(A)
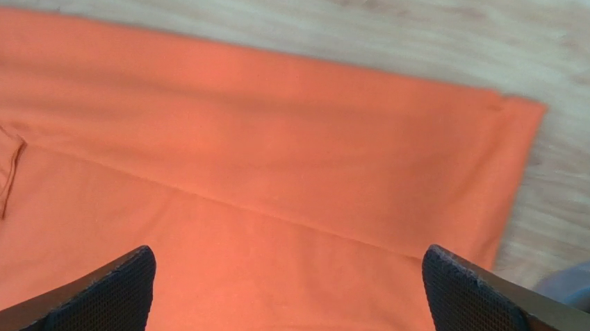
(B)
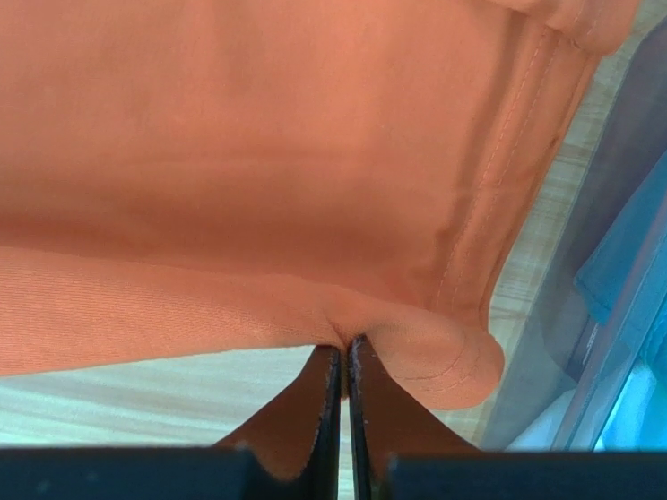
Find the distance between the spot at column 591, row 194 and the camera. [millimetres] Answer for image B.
213 mm

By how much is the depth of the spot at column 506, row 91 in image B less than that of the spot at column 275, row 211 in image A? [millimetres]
132 mm

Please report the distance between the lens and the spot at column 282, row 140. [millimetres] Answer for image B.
194 mm

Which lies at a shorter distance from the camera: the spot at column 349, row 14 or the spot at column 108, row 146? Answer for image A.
The spot at column 349, row 14

